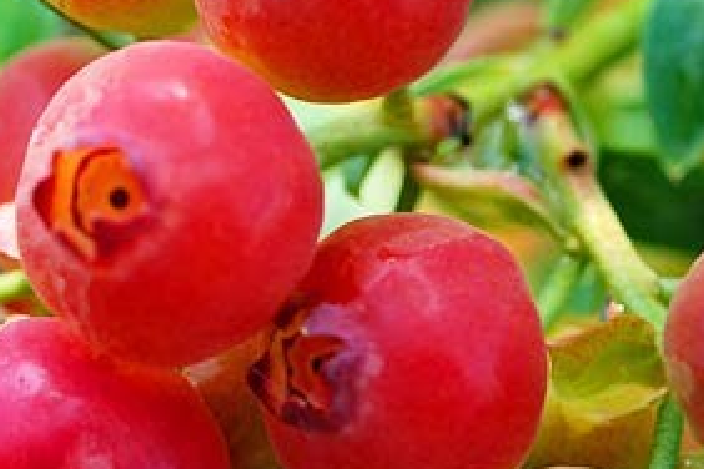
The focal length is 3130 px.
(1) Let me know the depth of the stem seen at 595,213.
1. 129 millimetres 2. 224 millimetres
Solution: 1
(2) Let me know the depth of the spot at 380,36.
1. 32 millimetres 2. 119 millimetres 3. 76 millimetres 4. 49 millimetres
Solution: 2
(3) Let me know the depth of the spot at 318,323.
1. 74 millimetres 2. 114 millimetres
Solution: 2
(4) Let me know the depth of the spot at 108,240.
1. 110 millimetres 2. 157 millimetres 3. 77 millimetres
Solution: 1
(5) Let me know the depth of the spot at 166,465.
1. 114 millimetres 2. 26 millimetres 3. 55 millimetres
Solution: 1
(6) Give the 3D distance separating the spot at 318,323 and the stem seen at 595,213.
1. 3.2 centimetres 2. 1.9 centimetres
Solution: 2
